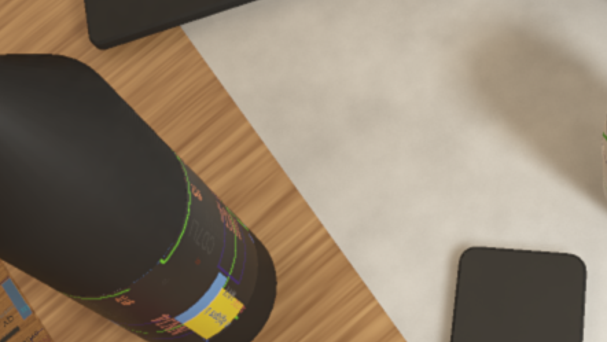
Give me the direct distance from the point at [81, 290] to the bottle at pixel [78, 192]. Roughly is fine.
My estimate is 82 millimetres.
Give me the direct distance from the point at [512, 114] to the point at [88, 7]. Roughly is fine.
My estimate is 312 millimetres.
Find the depth of the point at [133, 92]. Roughly is fine.
That's 720 millimetres.
Pick the farther one: the point at [88, 7] or the bottle at pixel [78, 192].
Farther: the point at [88, 7]
Camera-to-point at [512, 114] range? Roughly is fine.
The point at [512, 114] sits about 641 millimetres away.
How far does the camera sit from the point at [81, 290]? Roughly is fine.
488 millimetres.
